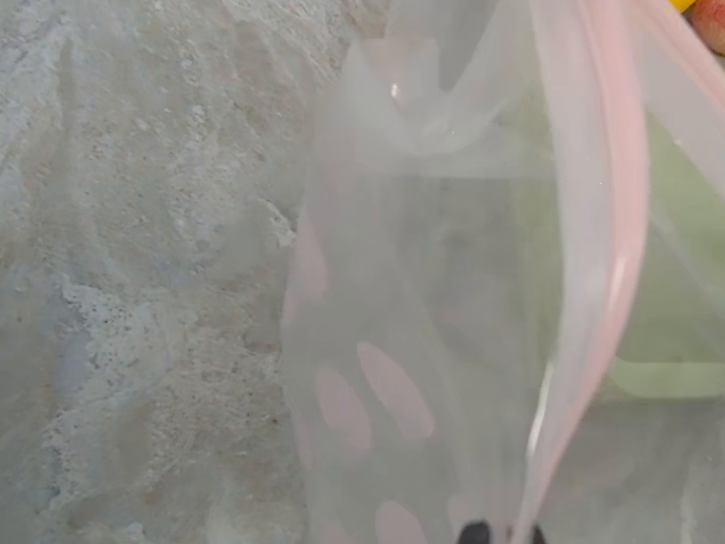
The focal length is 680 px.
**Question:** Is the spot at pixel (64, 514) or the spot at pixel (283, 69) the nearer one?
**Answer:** the spot at pixel (64, 514)

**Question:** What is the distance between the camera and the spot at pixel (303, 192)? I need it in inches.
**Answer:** 12.7in

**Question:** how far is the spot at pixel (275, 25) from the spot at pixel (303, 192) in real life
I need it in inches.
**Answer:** 3.6in

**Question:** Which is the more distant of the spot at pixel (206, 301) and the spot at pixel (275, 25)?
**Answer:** the spot at pixel (275, 25)

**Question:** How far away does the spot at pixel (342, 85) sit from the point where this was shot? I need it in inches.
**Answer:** 13.6in

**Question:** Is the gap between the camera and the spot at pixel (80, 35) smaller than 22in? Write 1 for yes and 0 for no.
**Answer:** 1

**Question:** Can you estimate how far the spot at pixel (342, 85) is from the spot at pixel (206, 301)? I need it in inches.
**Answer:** 4.6in

